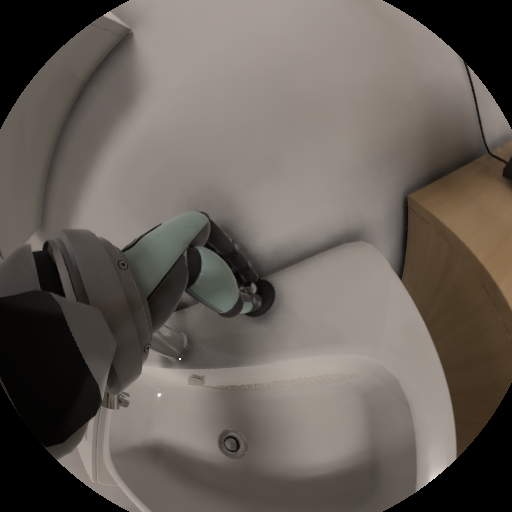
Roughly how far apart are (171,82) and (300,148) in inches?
5.63

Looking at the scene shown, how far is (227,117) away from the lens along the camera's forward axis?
11.7cm

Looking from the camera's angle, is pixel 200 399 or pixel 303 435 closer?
pixel 303 435

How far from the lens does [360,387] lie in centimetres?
14.3

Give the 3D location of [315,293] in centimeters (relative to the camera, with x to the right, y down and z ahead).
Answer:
(6.2, 3.9, 16.9)

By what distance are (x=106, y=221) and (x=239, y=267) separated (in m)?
0.206

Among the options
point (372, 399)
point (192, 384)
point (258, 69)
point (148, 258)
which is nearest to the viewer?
point (148, 258)

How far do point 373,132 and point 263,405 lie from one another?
1.332 feet

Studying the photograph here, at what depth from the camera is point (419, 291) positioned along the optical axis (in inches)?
7.40

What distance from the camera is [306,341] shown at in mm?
139

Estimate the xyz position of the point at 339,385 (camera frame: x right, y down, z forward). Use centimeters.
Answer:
(11.4, 17.7, 16.9)

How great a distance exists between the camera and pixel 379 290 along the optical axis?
0.128 metres

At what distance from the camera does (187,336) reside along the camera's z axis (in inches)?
8.89

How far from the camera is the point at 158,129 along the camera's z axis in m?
0.116

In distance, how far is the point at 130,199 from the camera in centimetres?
16.2

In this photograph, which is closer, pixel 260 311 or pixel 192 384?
pixel 260 311

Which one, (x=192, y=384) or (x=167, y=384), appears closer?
(x=192, y=384)

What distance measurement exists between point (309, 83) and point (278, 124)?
0.054m

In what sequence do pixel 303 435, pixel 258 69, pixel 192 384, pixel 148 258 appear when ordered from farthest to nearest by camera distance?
pixel 192 384 > pixel 303 435 > pixel 258 69 > pixel 148 258

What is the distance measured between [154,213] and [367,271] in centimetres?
24.6

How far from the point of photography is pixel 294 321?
0.527ft

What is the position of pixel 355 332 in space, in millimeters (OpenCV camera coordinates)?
(84, 65, 119)

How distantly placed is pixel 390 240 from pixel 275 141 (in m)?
0.218
